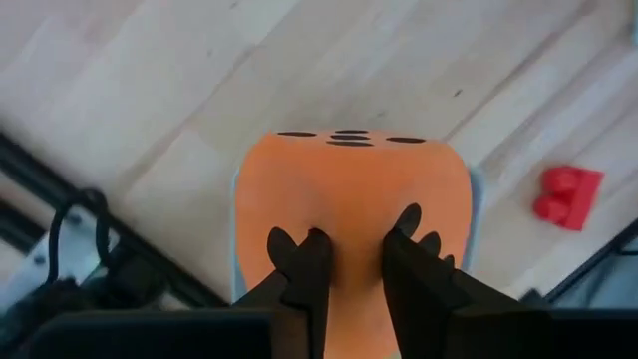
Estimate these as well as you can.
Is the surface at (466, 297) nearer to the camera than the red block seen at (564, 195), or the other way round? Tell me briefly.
Looks like the surface at (466, 297).
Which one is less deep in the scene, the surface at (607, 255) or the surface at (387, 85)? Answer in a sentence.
The surface at (387, 85) is closer.
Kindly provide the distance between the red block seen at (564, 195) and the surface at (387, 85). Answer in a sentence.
It comes to 217 millimeters.
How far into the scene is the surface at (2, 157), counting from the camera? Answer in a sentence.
The surface at (2, 157) sits about 280 millimeters away.
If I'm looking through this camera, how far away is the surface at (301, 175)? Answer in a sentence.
It's 106 millimeters away.
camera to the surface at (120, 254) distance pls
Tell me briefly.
Roughly 271 millimeters.
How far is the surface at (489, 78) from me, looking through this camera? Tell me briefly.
Around 309 millimeters.
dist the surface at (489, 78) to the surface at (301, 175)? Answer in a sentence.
My estimate is 281 millimeters.
